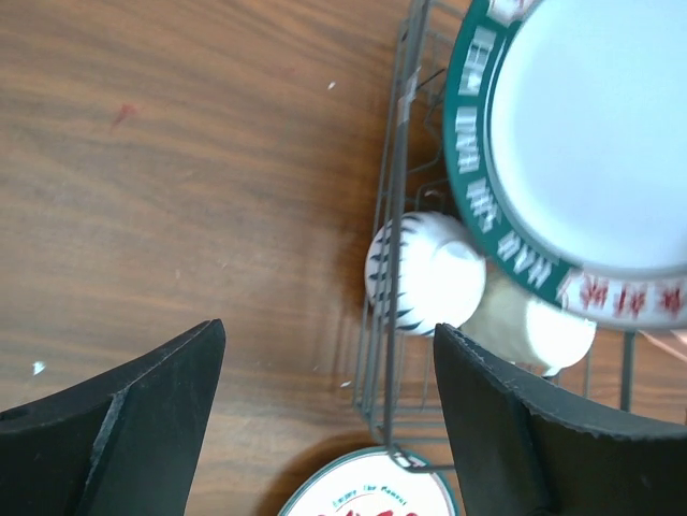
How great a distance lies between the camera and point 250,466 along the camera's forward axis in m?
0.339

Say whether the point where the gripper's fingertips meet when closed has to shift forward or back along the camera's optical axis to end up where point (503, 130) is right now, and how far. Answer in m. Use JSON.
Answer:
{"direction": "forward", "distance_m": 0.098}

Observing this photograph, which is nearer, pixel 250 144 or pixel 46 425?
pixel 46 425

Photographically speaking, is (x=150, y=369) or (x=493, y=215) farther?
(x=493, y=215)

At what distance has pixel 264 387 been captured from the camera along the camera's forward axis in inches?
13.64

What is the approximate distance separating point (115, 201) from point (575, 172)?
0.308 metres

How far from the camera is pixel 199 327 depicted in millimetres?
135

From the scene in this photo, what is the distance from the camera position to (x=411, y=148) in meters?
0.420

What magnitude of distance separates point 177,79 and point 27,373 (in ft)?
0.786

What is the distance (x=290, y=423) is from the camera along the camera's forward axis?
0.355m

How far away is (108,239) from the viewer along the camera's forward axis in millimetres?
303

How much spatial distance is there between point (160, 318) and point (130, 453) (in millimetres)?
251

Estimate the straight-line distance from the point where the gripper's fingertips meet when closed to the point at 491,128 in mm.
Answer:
173

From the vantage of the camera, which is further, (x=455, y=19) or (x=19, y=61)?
(x=455, y=19)

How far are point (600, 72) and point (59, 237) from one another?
1.139 feet

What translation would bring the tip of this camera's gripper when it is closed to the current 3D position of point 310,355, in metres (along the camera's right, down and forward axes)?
(-0.026, 0.057, 0.217)

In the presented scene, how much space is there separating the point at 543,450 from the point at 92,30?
38.2 cm

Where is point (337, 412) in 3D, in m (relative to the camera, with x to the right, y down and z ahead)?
(-0.012, 0.134, 0.373)

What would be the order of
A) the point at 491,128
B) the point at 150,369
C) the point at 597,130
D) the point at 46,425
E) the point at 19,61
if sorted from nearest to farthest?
the point at 46,425, the point at 150,369, the point at 597,130, the point at 491,128, the point at 19,61

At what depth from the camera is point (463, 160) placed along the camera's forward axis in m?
0.262

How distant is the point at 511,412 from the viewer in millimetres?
78

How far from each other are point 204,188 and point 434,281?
0.197 meters

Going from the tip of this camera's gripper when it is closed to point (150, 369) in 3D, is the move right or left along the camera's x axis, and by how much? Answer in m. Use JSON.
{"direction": "left", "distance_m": 0.039}

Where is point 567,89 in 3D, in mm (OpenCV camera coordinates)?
(113, -90, 216)

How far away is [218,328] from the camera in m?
0.143

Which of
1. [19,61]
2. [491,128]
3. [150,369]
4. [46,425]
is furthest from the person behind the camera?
[19,61]

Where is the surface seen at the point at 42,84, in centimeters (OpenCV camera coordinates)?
(-21.6, -12.4, 29.0)
